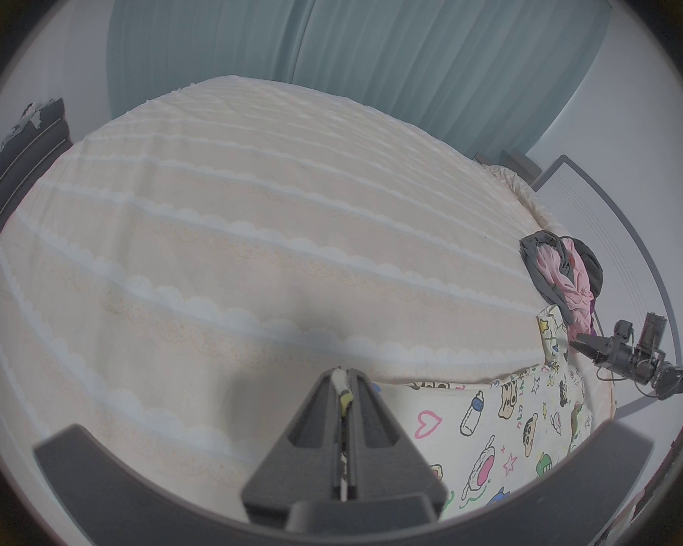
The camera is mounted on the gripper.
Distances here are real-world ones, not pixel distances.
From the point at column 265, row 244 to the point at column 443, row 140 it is 142.8 cm.
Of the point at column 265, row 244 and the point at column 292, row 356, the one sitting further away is the point at column 265, row 244.
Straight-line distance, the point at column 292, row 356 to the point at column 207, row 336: 5.7 cm.
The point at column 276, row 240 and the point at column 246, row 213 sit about 4.4 cm from each other.
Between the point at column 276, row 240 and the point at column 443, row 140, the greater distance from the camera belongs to the point at column 443, row 140.
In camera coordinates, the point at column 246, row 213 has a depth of 16.8 cm.
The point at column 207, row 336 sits 10.5 cm from the camera.
